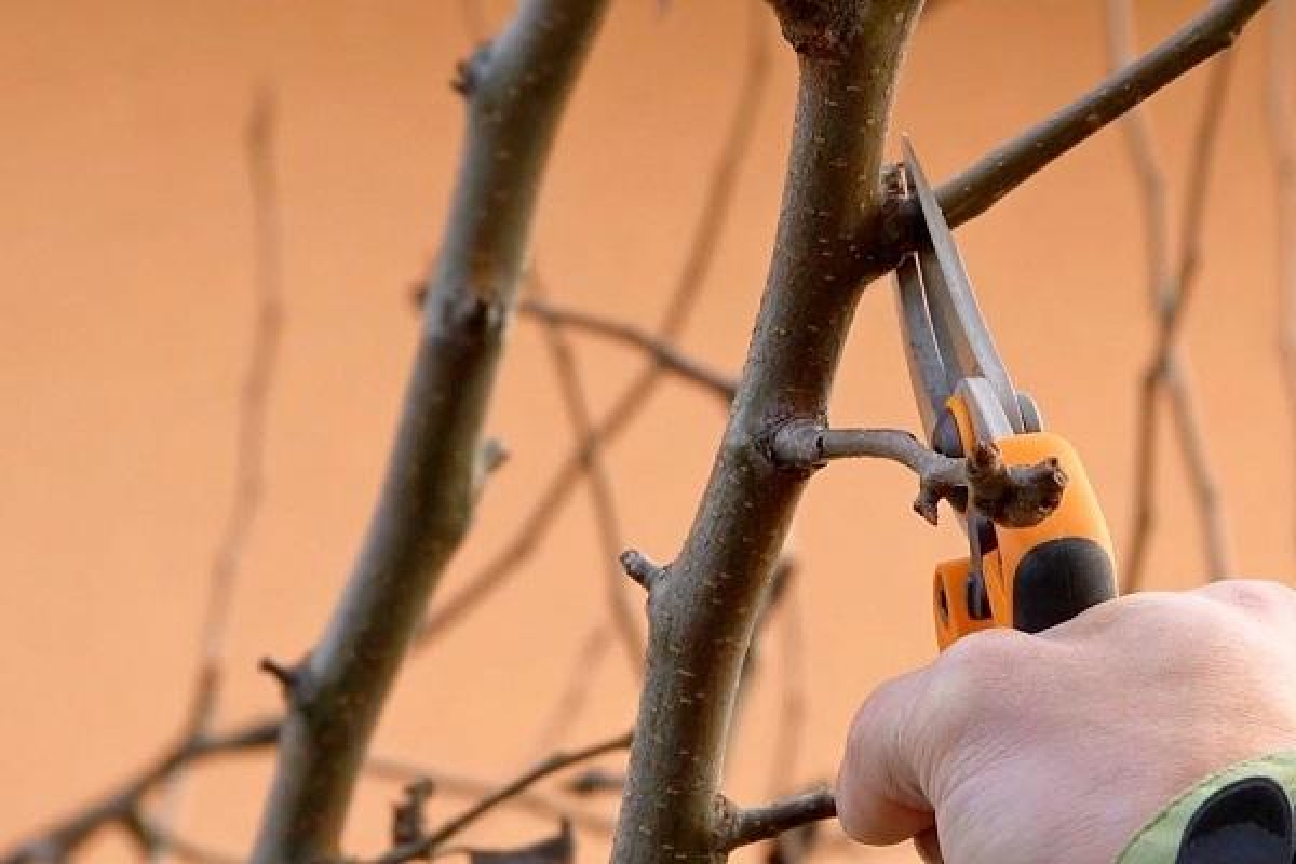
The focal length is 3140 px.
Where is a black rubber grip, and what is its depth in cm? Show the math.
Position in the image: (1061, 582)
Edges: (1014, 612), (1107, 554)
Size in pixels = √((1107 − 1014)² + (612 − 554)²) = 110 px
Actual size ≈ 2.3 cm
Distance = focal length × actual size ÷ size in pixels = 3140 × 2.3 ÷ 110 = 65.7 cm
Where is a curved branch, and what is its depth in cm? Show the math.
Position in the image: (936, 471)
Edges: (776, 435), (1061, 500)
Size in pixels = √((1061 − 776)² + (500 − 435)²) = 292 px
Actual size ≈ 5.5 cm
Distance = focal length × actual size ÷ size in pixels = 3140 × 5.5 ÷ 292 = 59.1 cm
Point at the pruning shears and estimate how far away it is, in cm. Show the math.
Position in the image: (1001, 420)
Edges: (906, 139), (1044, 627)
Size in pixels = √((1044 − 906)² + (627 − 139)²) = 507 px
Actual size ≈ 10.7 cm
Distance = focal length × actual size ÷ size in pixels = 3140 × 10.7 ÷ 507 = 66.3 cm
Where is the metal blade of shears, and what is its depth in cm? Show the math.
Position in the image: (955, 301)
Edges: (901, 141), (1016, 430)
Size in pixels = √((1016 − 901)² + (430 − 141)²) = 311 px
Actual size ≈ 6.7 cm
Distance = focal length × actual size ÷ size in pixels = 3140 × 6.7 ÷ 311 = 67.6 cm
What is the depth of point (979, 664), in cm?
63.2
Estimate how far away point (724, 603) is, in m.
0.679
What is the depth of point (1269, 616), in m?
0.656
